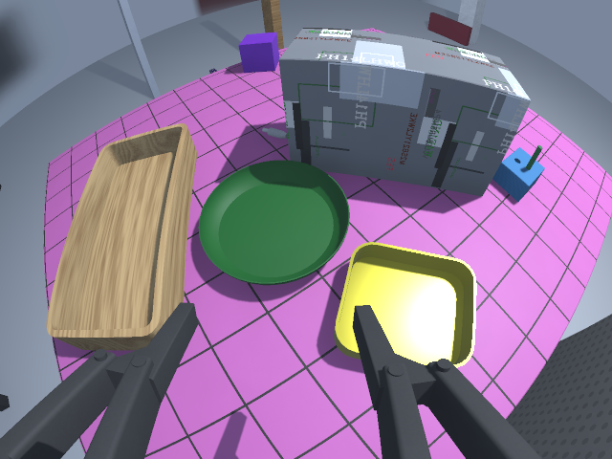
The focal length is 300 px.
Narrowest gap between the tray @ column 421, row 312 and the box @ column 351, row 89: 10.1 cm
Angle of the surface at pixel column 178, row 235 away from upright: 0°
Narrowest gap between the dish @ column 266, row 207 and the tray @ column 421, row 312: 1.2 cm
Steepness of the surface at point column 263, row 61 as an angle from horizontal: 90°
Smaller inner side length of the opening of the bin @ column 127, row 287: 12.1 cm
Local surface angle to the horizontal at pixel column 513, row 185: 90°
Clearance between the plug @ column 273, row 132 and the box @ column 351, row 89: 1.8 cm
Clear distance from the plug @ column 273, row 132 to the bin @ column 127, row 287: 9.3 cm
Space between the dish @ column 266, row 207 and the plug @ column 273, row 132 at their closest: 6.8 cm
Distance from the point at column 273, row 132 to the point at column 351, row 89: 15.4 cm
